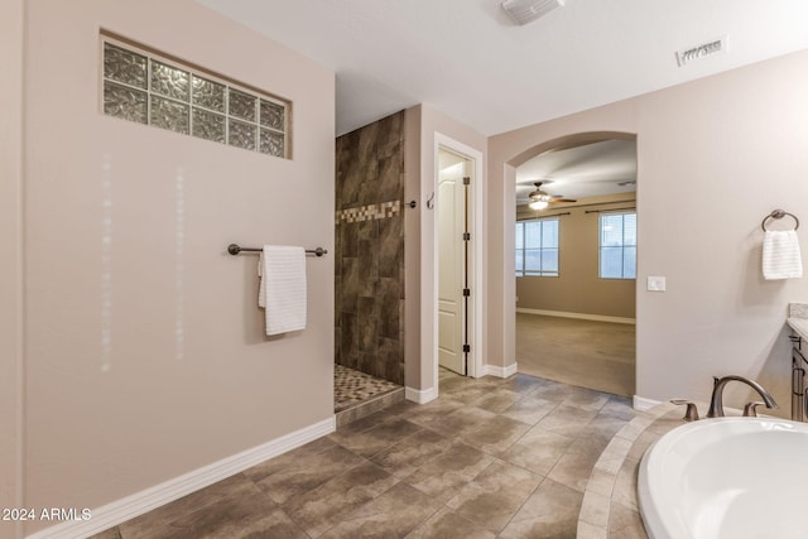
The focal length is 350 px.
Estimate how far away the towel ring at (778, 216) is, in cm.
236.3
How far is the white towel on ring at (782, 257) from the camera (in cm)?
228.5
